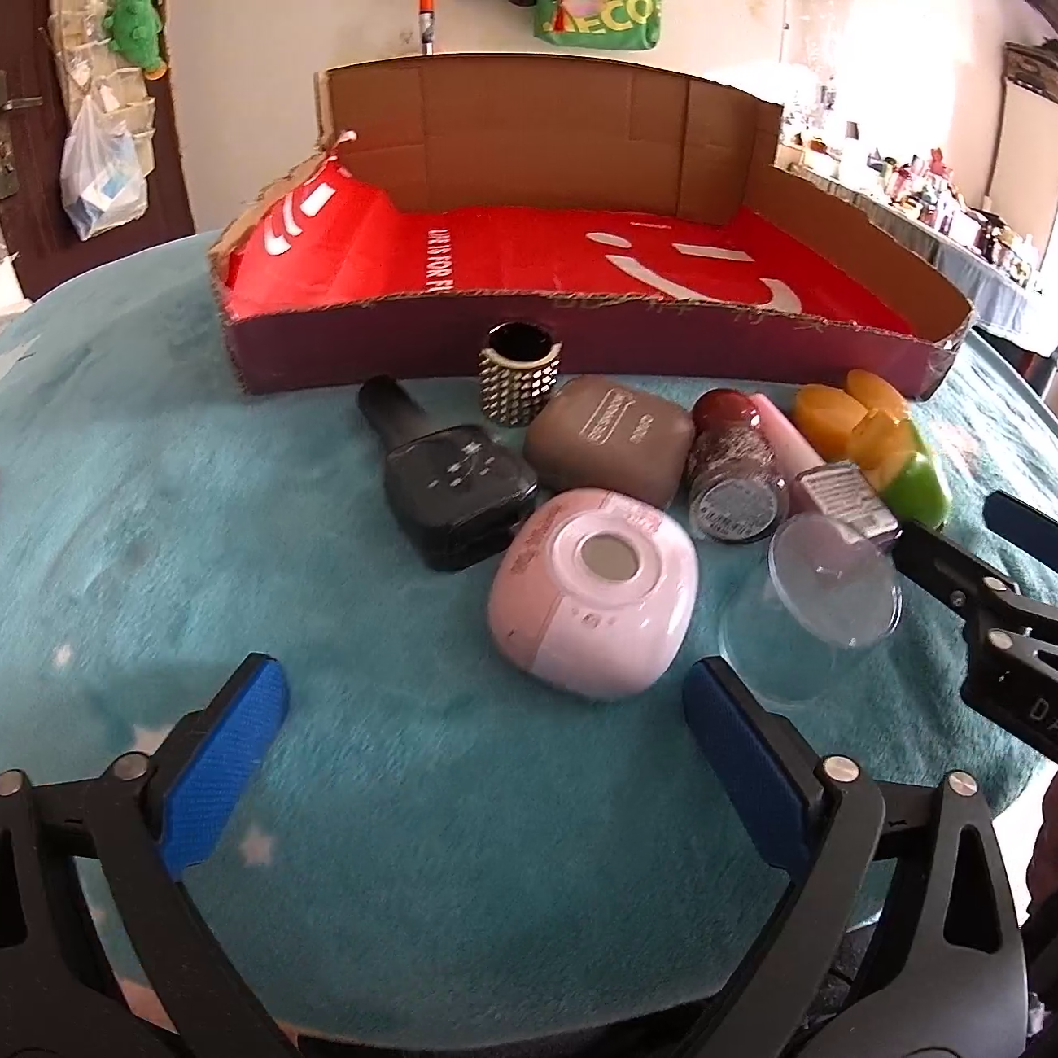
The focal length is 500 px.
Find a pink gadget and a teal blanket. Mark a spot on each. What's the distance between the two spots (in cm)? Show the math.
Pink gadget: pixel (593, 589), depth ~ 10.4 cm
Teal blanket: pixel (457, 854), depth ~ 8.7 cm
Gap across the image ~ 6.1 cm
Depth gap = 10.4 - 8.7 = 1.7 cm
Distance = sqrt(gap across the image**2 + depth gap**2) = sqrt(6.1**2 + 1.7**2) = 6.3 cm
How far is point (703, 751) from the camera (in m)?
0.096
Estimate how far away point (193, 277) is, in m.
0.299
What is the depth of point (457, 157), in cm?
32.1
